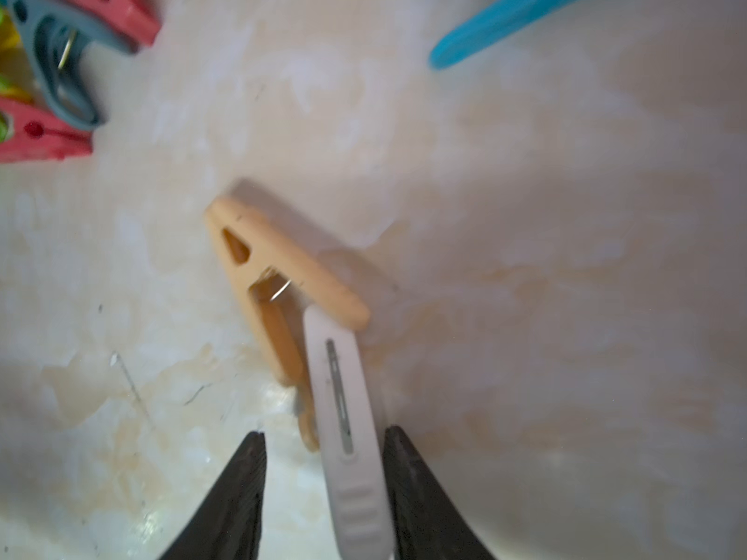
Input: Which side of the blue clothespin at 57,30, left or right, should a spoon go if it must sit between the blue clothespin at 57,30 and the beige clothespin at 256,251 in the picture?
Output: right
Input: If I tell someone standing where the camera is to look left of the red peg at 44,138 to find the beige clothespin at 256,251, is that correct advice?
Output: no
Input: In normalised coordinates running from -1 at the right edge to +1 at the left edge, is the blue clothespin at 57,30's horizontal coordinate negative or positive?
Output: positive
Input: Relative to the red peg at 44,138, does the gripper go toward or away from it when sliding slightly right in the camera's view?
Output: away from
